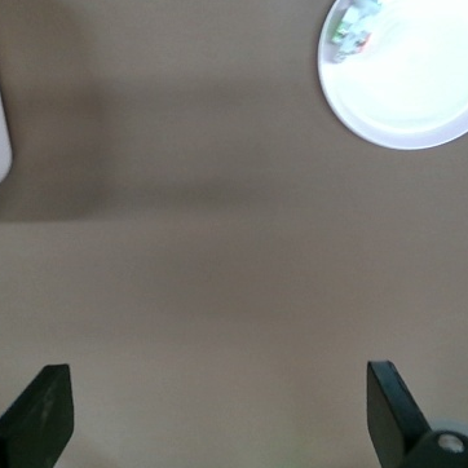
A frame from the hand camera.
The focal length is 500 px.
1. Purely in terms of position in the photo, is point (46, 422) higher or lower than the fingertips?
Lower.
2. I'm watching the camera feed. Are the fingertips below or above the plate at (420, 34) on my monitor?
Below.
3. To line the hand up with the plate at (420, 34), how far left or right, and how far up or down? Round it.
Right: 18 centimetres, up: 17 centimetres.
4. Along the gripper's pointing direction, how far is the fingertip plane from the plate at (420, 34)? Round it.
34 centimetres.
